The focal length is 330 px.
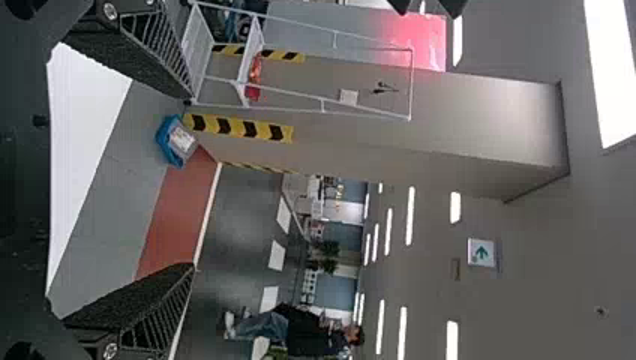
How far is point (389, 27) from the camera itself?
2.587 meters

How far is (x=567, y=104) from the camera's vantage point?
2285 millimetres

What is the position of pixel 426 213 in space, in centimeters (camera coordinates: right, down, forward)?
(177.0, 60.0, 555.1)

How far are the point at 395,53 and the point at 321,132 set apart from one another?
86.7 cm

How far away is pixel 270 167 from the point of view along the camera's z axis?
298.1cm

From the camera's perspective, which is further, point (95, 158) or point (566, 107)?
point (566, 107)

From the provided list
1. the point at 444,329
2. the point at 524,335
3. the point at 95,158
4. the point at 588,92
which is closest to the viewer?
the point at 95,158

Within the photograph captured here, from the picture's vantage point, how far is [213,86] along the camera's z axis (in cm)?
239.5

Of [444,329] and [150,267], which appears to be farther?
[444,329]

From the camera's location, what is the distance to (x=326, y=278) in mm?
13920

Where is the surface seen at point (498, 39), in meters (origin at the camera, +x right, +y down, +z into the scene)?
(1.934, -1.528, 3.553)

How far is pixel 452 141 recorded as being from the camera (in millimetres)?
2250

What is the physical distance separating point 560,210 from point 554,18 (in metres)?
1.560

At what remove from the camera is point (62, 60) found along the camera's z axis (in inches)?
16.58

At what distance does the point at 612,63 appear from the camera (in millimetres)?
1890

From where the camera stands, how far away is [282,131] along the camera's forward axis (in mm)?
2328

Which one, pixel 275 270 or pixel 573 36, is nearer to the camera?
pixel 573 36

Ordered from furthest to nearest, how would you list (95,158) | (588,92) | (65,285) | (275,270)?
(275,270) > (588,92) > (65,285) > (95,158)

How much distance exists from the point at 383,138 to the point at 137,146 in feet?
5.088

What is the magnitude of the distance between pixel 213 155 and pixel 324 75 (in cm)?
121.5

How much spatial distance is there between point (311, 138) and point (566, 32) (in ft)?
6.780

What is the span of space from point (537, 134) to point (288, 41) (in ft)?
6.387

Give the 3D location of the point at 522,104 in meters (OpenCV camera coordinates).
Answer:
(1.436, -0.535, 2.323)
